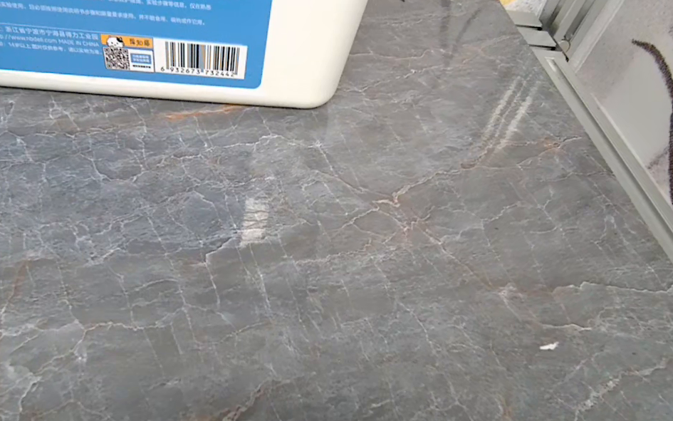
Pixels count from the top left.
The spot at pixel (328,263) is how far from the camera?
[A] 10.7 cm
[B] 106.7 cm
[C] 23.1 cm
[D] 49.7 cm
C
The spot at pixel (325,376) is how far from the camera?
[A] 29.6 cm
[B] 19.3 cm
B
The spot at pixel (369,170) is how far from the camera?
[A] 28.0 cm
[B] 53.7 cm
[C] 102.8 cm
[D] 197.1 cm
A
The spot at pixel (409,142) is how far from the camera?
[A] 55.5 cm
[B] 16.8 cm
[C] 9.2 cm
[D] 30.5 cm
D
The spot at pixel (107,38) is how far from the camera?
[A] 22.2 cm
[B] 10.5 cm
A
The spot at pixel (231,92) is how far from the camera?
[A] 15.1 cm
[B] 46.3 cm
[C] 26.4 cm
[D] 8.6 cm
C
